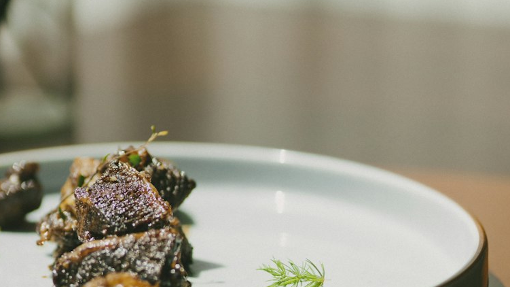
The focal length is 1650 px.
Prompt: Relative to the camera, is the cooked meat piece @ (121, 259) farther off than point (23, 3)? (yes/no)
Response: no

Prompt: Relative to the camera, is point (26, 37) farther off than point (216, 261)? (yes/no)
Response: yes

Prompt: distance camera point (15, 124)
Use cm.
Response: 105cm

